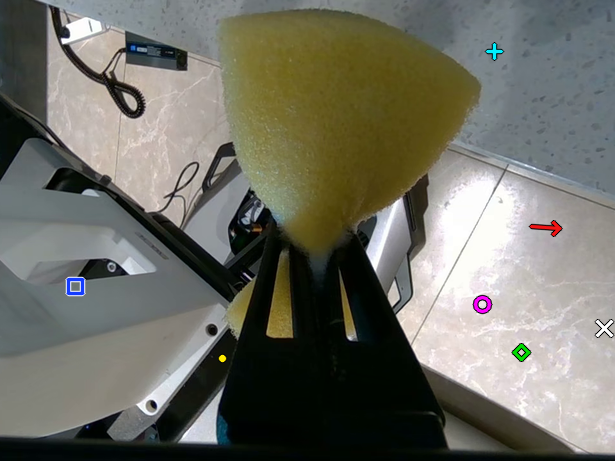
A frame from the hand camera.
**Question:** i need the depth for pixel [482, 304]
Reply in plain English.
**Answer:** Seen from the camera, pixel [482, 304] lies at a depth of 115.2 cm.

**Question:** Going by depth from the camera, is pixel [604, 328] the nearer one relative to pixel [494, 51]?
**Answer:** No.

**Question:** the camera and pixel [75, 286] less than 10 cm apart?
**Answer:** No.

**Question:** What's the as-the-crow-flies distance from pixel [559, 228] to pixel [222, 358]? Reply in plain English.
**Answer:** A string stretched from pixel [559, 228] to pixel [222, 358] would measure 95.8 cm.

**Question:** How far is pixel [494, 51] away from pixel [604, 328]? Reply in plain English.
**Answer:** In the real scene, pixel [494, 51] and pixel [604, 328] are separated by 110.0 cm, point to point.

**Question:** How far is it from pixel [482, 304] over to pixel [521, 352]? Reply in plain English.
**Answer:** The vector from pixel [482, 304] to pixel [521, 352] has a length of 16.3 cm.

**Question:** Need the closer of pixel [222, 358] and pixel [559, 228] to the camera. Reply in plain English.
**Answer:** Between pixel [222, 358] and pixel [559, 228], the lens is nearest to pixel [222, 358].

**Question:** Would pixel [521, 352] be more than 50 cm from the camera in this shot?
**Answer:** Yes.

